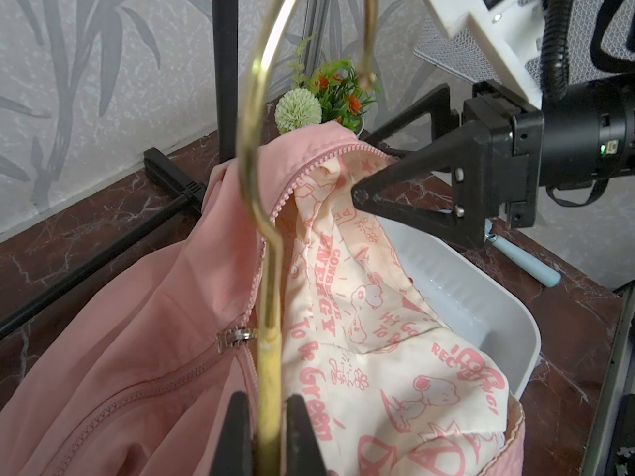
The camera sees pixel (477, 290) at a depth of 483 mm.
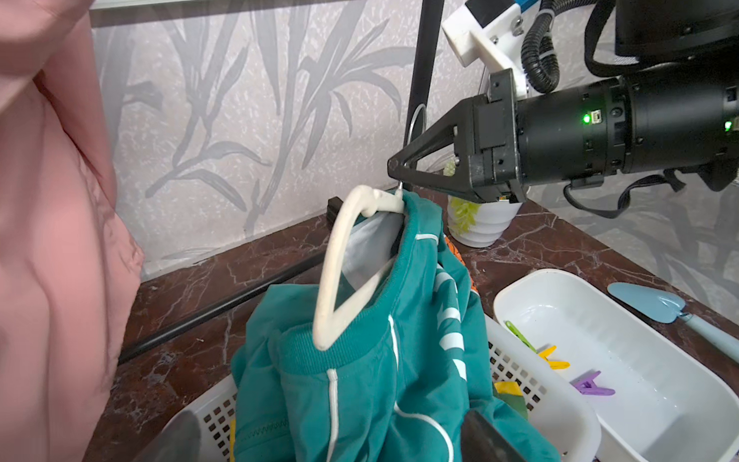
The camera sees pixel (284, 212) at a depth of 687 mm.
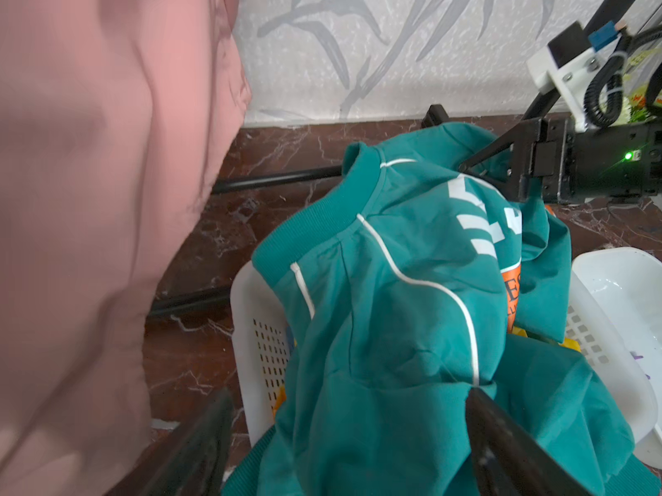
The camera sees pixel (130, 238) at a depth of 199 mm.
